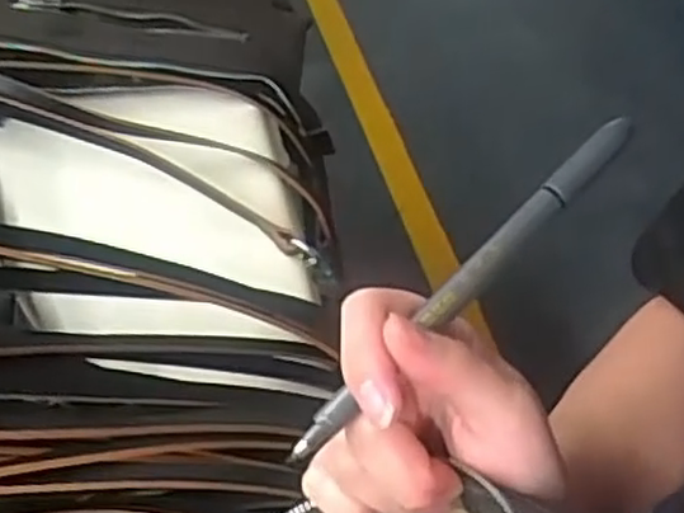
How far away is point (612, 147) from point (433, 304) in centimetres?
8.3

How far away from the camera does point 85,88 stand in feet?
1.909

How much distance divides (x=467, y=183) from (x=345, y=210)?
0.313m

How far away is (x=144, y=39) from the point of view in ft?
1.907

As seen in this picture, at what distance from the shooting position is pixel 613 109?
7.579ft

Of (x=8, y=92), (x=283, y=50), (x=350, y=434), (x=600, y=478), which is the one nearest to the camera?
(x=350, y=434)

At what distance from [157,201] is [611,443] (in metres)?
0.346

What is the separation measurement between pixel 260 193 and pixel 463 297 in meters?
0.298

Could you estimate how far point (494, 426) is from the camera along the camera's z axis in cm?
27.4

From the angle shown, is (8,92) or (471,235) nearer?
(8,92)

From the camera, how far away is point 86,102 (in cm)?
58.7

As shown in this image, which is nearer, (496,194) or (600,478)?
(600,478)

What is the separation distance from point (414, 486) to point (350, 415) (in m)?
0.030

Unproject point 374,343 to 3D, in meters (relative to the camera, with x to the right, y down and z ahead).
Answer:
(0.010, 0.026, 0.260)

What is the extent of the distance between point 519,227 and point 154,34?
14.90 inches

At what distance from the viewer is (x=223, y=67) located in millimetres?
582

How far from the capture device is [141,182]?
1.882 feet

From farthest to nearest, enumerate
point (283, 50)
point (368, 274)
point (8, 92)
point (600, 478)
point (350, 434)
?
1. point (368, 274)
2. point (283, 50)
3. point (8, 92)
4. point (600, 478)
5. point (350, 434)

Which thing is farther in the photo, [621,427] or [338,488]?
[621,427]

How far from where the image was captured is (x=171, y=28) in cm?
59.1

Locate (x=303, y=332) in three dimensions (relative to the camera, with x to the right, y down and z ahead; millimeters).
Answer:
(-20, 39, 456)

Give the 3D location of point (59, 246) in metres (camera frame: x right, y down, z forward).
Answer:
(-0.129, -0.004, 0.401)

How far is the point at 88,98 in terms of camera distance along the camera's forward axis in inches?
23.08
